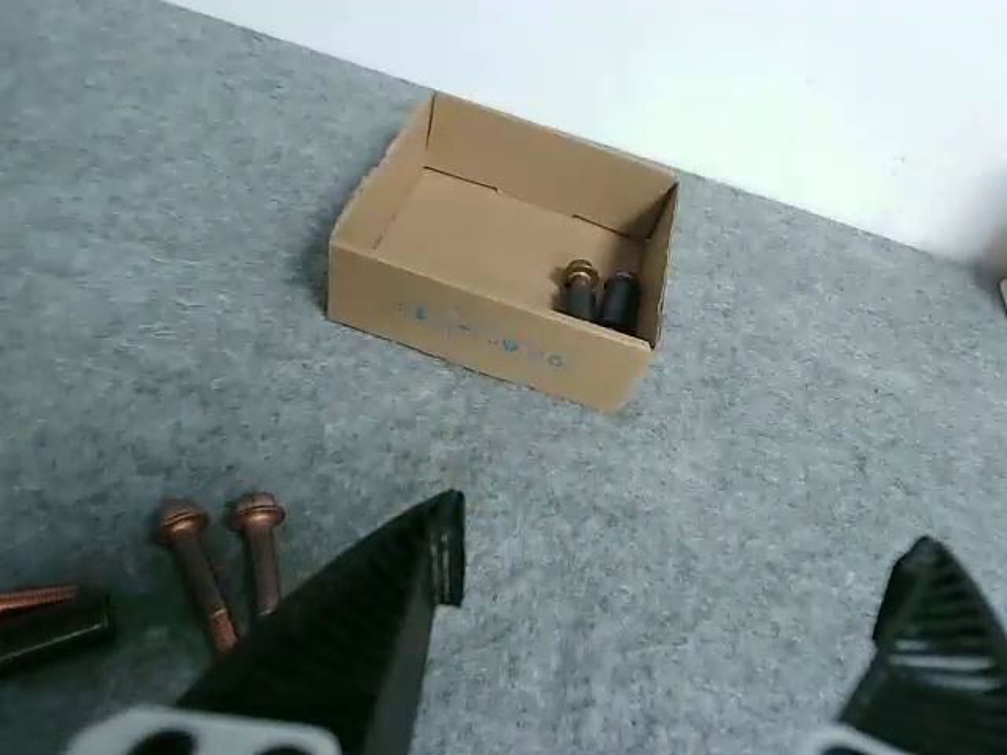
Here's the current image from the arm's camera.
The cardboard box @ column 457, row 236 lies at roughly 0.386 metres from the camera.
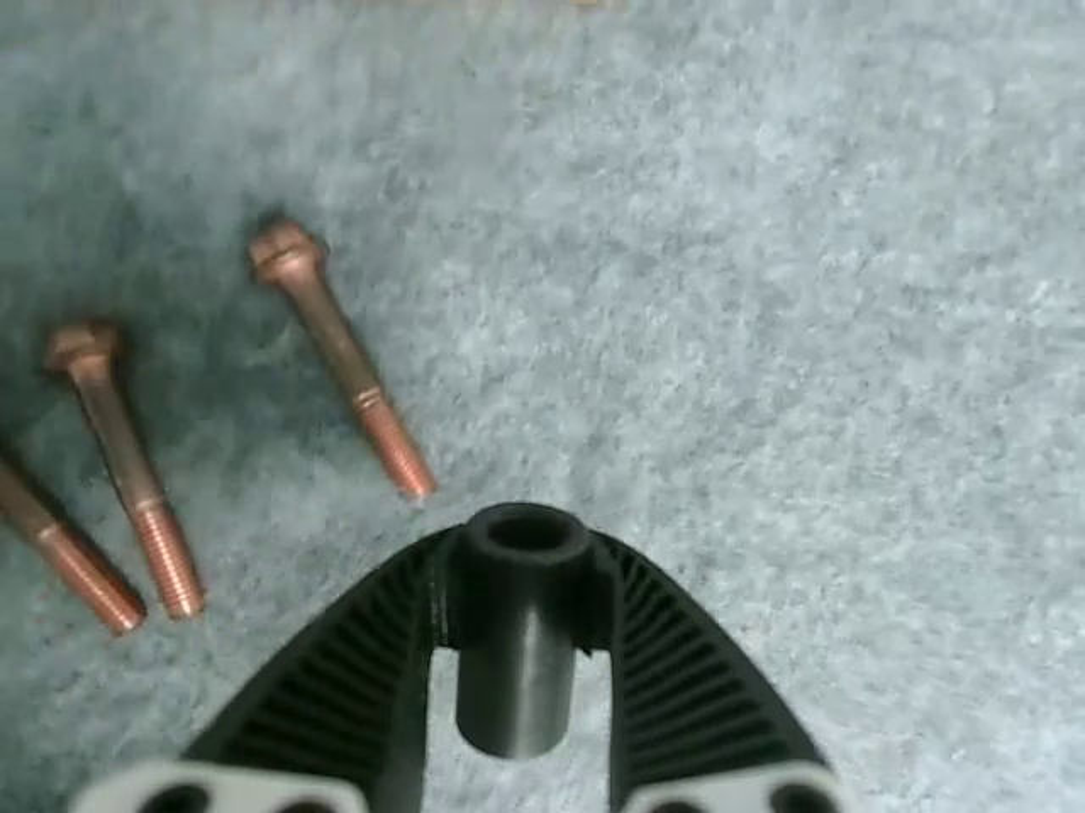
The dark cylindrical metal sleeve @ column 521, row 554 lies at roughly 0.111 metres from the camera.
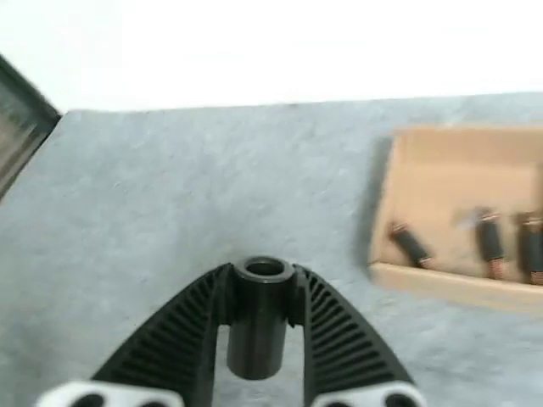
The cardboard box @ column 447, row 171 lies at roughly 0.388 metres from the camera.
